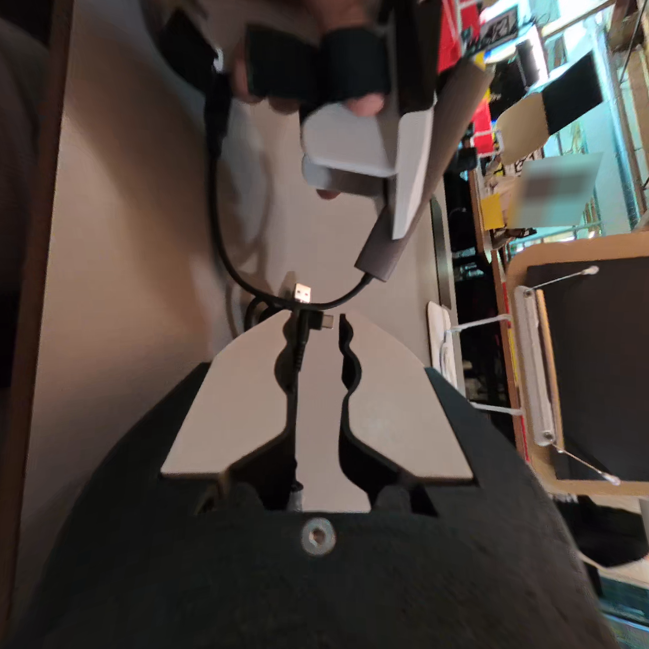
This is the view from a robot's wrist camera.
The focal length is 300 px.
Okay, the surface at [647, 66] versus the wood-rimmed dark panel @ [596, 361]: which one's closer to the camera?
wood-rimmed dark panel @ [596, 361]
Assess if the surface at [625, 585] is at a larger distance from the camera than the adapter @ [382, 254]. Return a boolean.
true
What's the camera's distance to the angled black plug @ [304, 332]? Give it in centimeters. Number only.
15.5
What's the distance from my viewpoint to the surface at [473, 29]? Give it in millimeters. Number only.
2170
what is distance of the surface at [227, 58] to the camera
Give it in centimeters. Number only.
14.5
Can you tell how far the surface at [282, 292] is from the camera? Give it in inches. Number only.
8.1
